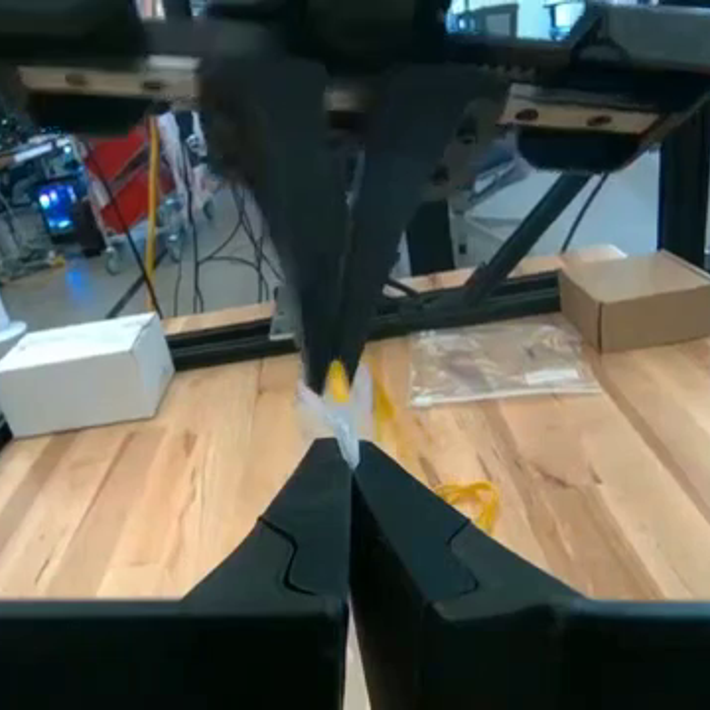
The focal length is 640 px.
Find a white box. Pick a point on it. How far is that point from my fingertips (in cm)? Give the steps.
Where the fingertips would meet: at (350, 472), depth ≈ 11.0 cm
White box: at (81, 375), depth ≈ 63.7 cm
Forward = object depth - fingertip depth = 63.7 - 11.0 = 52.7 cm
Right of the fingertips ≈ -21.9 cm
Down from the fingertips ≈ -0.4 cm
Straight-line distance = √(forward² + right² + down²) = √(52.7² + (-21.9)² + (-0.4)²) = 57.1 cm
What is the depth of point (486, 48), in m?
0.158
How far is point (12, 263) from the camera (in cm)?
405.7
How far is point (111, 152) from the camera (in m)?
3.481
